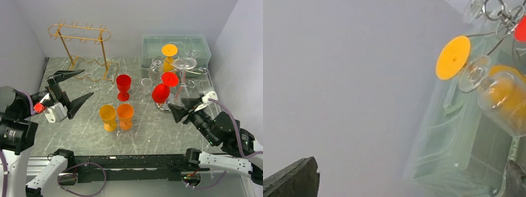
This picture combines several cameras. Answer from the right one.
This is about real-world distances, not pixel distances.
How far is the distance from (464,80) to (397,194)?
1.280 feet

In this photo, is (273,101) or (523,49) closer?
(273,101)

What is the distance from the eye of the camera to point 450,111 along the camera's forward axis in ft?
2.64

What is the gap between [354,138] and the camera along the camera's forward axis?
819 millimetres

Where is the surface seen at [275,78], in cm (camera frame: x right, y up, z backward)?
(-22.5, 3.6, -77.5)

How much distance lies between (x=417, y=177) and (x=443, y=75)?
269 mm

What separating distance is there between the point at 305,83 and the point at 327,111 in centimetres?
7.0

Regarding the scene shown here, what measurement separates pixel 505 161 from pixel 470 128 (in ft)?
0.30

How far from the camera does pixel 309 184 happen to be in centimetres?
13.9

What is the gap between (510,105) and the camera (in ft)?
1.67

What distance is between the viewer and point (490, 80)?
0.50 metres

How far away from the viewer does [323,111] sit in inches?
31.62

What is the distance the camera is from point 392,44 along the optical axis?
3.069ft

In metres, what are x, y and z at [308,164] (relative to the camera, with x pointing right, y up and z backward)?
(-0.029, -0.023, -0.137)

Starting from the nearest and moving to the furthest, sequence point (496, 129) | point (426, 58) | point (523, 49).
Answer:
point (496, 129) → point (523, 49) → point (426, 58)

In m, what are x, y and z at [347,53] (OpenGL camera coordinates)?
(-0.099, 0.096, -0.868)

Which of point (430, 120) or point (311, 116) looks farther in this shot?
point (430, 120)

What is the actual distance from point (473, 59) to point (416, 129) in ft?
1.27

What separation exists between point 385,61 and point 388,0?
0.16m

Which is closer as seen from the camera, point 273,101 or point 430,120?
point 273,101

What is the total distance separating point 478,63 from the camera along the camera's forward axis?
52.3 centimetres

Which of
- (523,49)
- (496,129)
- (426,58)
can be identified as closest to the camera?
(496,129)

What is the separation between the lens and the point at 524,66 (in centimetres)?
82.3
